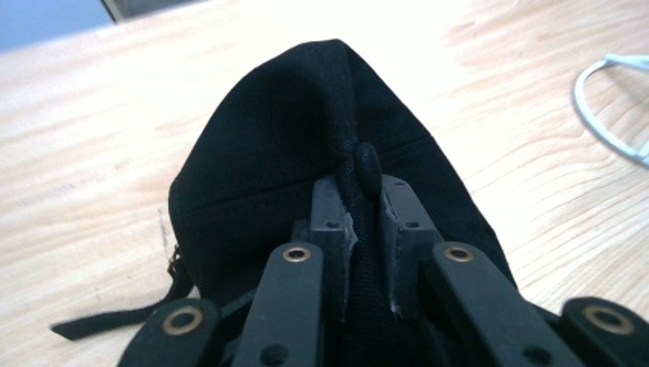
**how much behind pixel (539, 214) is pixel (103, 51)
Report lengths in millimeters. Answer in JSON.**
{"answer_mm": 109}

**how much behind pixel (297, 162) is pixel (16, 214)
Report lengths in millimeters. Answer in JSON.**
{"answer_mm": 97}

**how much behind pixel (606, 123) is pixel (48, 72)
Report lengths in millimeters. Answer in JSON.**
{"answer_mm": 50}

**Pixel (78, 150): more than 600 mm from the lens or not? Answer in JSON.**
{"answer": false}

